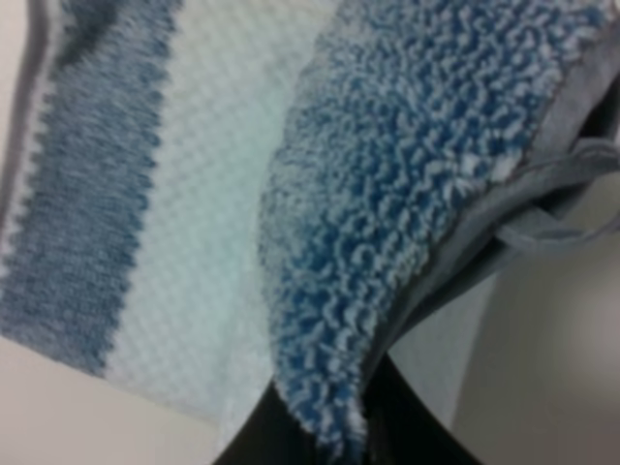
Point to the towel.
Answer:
[465,263]

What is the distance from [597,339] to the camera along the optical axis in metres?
0.248
